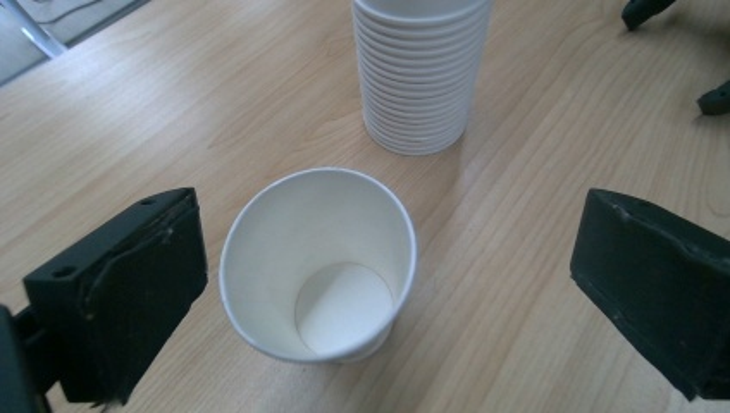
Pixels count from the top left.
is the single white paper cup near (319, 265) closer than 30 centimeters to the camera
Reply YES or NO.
YES.
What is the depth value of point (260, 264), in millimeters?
I'd say 166 millimeters.
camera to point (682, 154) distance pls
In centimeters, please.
The camera is 23.6 centimeters from point (682, 154).
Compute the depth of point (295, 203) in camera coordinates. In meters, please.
Roughly 0.164 meters.
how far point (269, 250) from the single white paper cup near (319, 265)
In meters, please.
About 0.051 meters, straight-line.
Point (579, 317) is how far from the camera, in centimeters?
19.2 centimeters.
